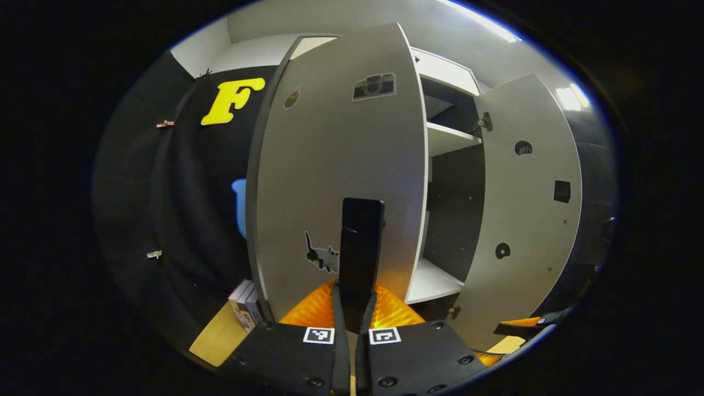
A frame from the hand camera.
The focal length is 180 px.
What is the Euclidean distance between the cat sticker located at (322,256) and the black handle located at (359,247)? (in inches)
Approximately 3.1 inches
Judging from the image, how far is the surface at (297,230) from the surface at (298,221)? (in inches)
Approximately 0.5 inches
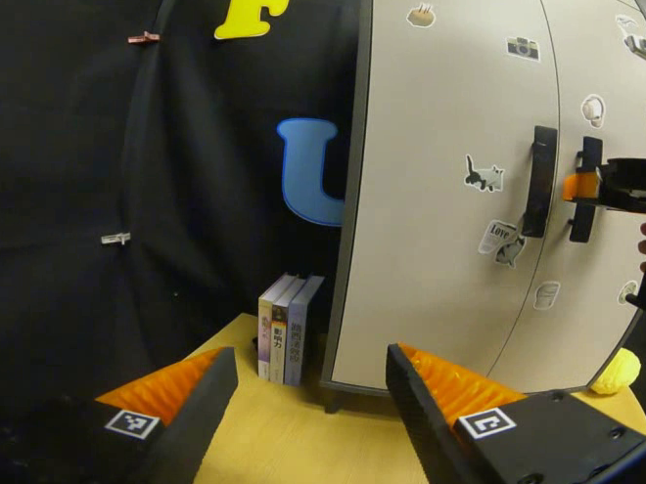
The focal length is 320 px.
What is the Euclidean distance between the surface at (142,334) and the surface at (357,237)? (in inches)
Approximately 37.4 inches
Judging from the image, how far is the surface at (505,230) from the surface at (436,422)? (in inches)
Approximately 13.2 inches
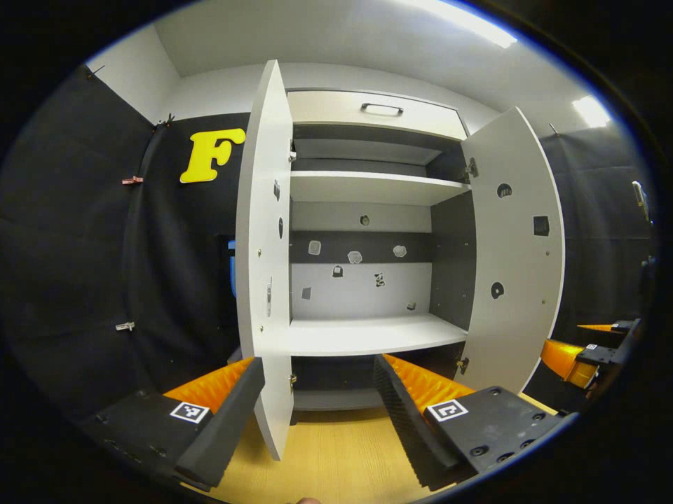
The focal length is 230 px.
What is the Euclidean distance between the surface at (422,397) and the surface at (463,305)? (in inches)
Approximately 21.5 inches
Judging from the image, how far is the surface at (449,260) from the surface at (469,339)? (in inches)
Approximately 10.7 inches
